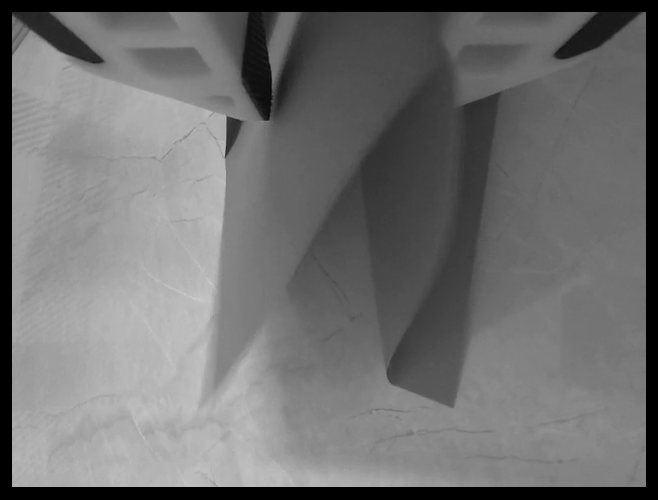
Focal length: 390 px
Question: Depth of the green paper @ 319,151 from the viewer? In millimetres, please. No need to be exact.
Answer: 93

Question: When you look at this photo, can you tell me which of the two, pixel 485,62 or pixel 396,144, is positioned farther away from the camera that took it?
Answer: pixel 396,144

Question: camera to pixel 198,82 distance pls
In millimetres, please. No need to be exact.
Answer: 69

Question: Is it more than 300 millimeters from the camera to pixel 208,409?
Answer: No.

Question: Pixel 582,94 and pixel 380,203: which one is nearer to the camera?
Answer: pixel 582,94

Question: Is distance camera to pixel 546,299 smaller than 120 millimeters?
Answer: Yes.

